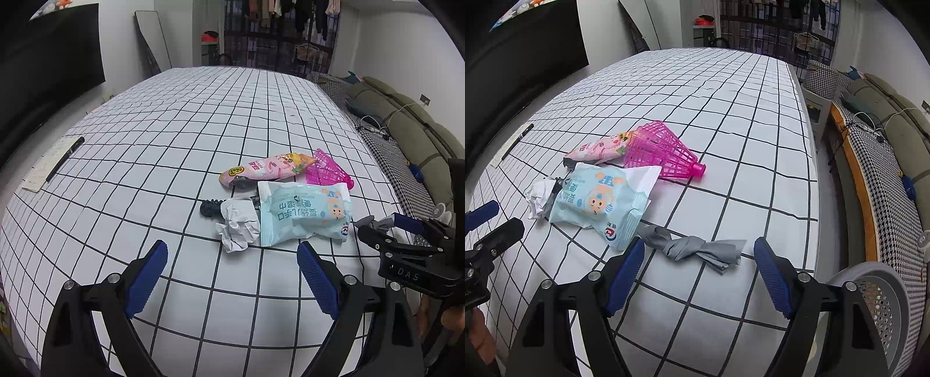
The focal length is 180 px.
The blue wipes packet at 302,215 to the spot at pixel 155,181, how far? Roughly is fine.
Straight line: 7 inches.

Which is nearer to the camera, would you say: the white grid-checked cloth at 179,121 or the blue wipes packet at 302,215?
That would be the blue wipes packet.

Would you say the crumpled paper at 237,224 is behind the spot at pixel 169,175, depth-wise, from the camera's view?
no

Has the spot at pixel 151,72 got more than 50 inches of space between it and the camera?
yes

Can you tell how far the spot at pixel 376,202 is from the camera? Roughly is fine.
It's 8 inches away.

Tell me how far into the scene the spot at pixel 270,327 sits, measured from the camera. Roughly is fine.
Maybe 5 inches.

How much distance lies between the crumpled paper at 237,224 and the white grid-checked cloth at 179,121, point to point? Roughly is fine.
Around 11 inches, point to point.

